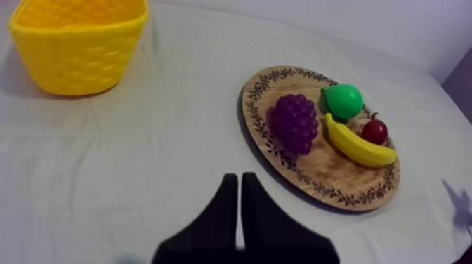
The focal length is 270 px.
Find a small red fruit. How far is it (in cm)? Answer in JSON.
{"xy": [374, 131], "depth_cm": 45.4}
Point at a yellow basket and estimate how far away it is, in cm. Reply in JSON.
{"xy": [78, 43], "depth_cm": 26.4}
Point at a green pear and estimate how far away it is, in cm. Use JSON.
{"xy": [344, 100], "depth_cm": 46.3}
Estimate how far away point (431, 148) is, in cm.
55.7
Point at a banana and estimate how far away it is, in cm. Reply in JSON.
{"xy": [357, 145], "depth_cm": 41.2}
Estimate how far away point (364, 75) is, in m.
0.710
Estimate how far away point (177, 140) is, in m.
0.355
